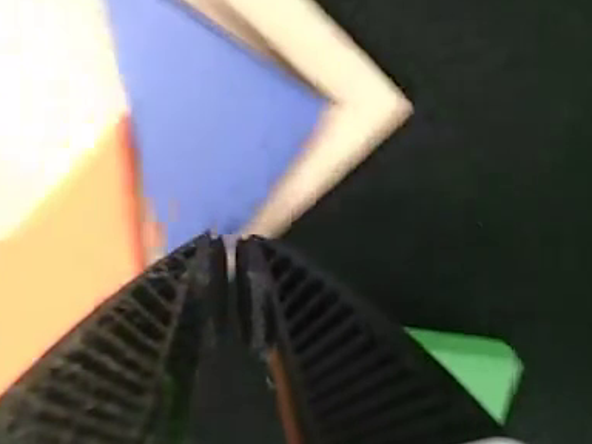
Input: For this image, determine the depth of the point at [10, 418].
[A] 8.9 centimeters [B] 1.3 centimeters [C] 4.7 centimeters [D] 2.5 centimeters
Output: A
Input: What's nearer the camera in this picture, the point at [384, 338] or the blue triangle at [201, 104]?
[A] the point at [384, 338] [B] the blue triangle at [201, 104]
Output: A
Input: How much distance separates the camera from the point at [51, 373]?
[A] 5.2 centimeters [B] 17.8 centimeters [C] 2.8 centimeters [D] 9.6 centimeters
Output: D
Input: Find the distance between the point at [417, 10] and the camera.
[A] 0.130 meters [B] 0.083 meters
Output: A
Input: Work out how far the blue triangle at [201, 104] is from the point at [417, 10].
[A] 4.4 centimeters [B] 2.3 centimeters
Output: A
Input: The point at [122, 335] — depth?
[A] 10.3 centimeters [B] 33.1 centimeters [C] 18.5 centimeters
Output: A
